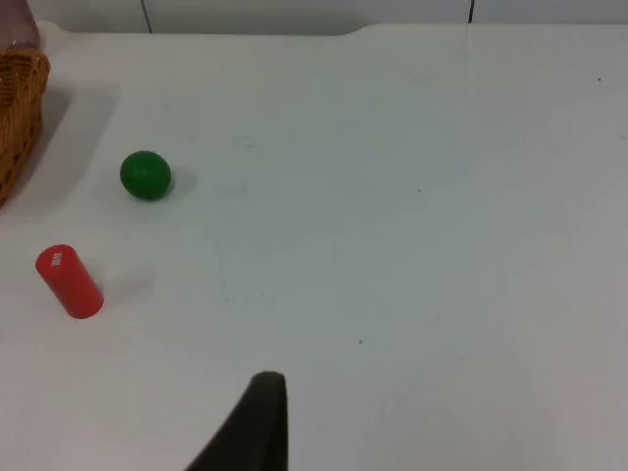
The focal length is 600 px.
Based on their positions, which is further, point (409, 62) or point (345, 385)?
point (409, 62)

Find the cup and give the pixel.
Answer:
(18, 24)

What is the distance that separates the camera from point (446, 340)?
443 millimetres

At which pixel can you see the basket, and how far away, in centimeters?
(20, 109), 56.0 centimeters

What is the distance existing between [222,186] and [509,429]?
328mm

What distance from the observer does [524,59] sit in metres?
0.683

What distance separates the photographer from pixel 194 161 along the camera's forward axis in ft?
1.948

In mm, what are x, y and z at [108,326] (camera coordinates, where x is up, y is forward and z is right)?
(-57, 467, -159)

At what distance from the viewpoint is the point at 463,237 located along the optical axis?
0.509 m

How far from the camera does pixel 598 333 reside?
17.36 inches

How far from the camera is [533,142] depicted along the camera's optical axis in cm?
58.6

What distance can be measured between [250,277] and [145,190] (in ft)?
0.442

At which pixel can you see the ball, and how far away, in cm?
(145,176), 53.7 cm

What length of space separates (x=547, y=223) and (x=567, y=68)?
24.8 cm

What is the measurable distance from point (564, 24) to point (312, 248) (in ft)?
1.516

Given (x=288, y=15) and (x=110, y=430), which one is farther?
(x=288, y=15)

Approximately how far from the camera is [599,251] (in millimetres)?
491

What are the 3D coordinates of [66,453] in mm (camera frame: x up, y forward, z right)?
(-134, 401, -164)

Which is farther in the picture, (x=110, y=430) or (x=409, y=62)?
(x=409, y=62)

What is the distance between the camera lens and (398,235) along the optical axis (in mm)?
513
